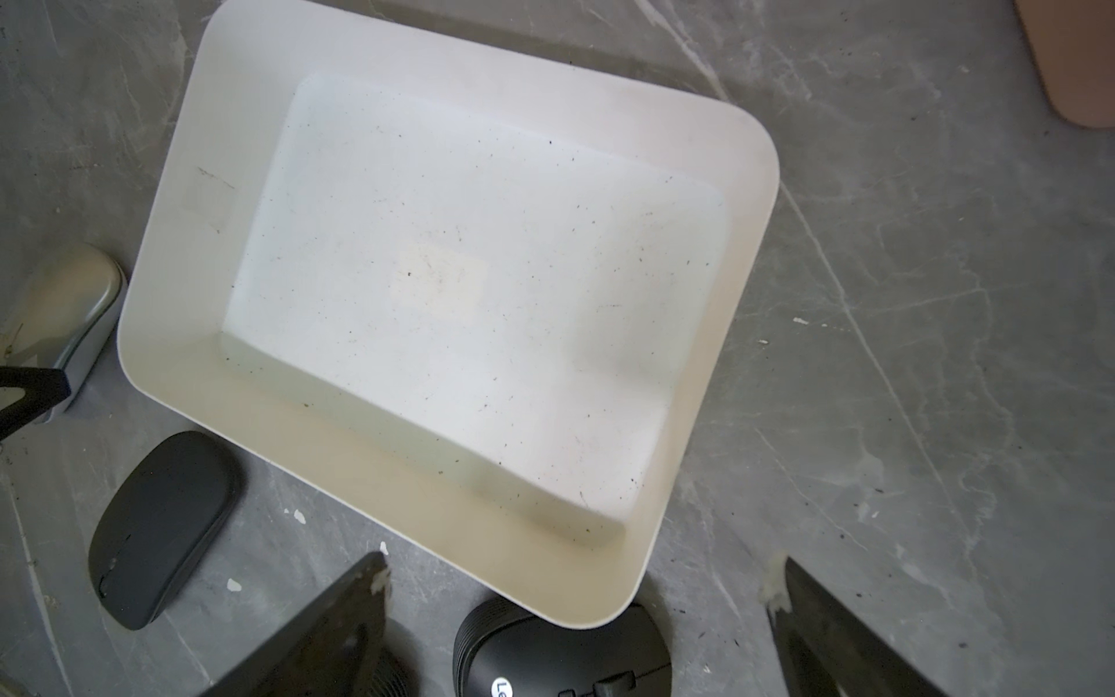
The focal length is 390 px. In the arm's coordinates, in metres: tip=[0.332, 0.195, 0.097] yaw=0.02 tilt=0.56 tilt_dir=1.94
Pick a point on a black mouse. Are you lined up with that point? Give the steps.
Black mouse: at (517, 654)
Spot straight below the gripper: (604, 476)
Gap right in the picture ≈ -0.033 m
Gap up in the picture ≈ -0.065 m
Picture right, in the arm's axes = (cos(yaw), sin(yaw)) = (cos(0.02), sin(0.02)) = (1.000, 0.020)
Picture up, in the arm's axes = (-sin(yaw), cos(yaw)) = (-0.020, 1.000)
Move = gap right * picture right + gap up * picture up = -0.033 * (1.000, 0.020) + (-0.065) * (-0.020, 1.000) = (-0.032, -0.066) m
Target = tip + move = (0.332, 0.195) + (-0.032, -0.066) = (0.300, 0.129) m
Length of the move = sqrt((-0.032)^2 + (-0.066)^2) = 0.073 m
Lined up (within 0.02 m)? 0.073 >= 0.02, so no
